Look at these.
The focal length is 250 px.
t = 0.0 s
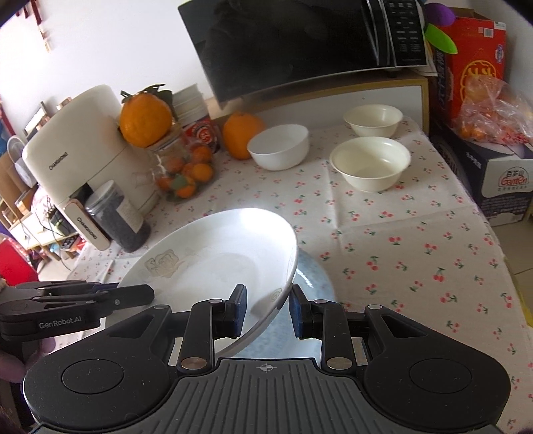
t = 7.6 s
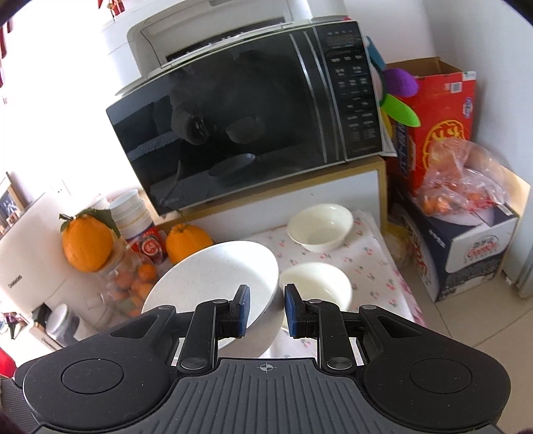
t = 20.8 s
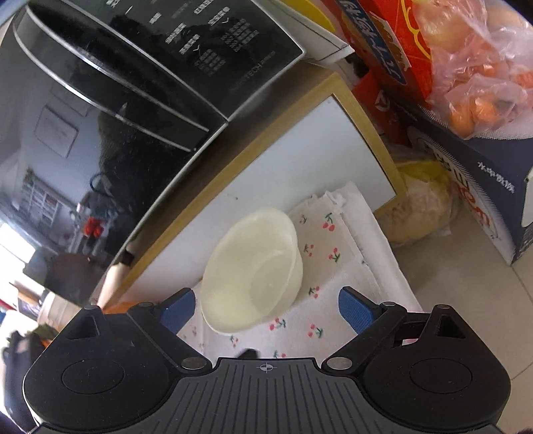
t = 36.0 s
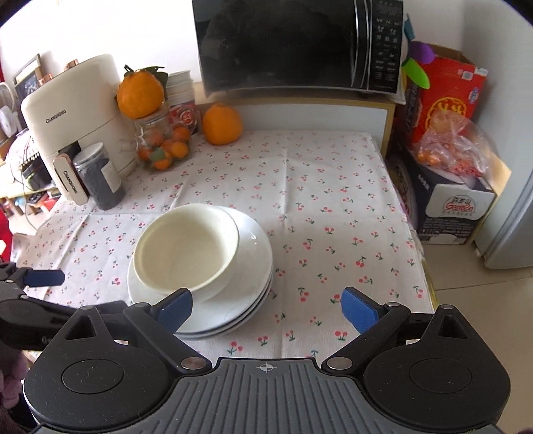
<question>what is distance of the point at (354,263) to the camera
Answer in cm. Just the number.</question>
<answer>31.1</answer>
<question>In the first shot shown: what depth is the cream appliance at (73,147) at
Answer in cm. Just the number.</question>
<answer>32.4</answer>
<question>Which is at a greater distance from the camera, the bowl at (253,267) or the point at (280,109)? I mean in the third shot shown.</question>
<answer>bowl at (253,267)</answer>
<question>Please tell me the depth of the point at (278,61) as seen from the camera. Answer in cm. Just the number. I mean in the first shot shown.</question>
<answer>38.9</answer>
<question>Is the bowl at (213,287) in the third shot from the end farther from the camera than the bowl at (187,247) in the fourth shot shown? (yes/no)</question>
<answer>No</answer>
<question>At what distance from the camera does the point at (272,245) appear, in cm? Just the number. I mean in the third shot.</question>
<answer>24.1</answer>
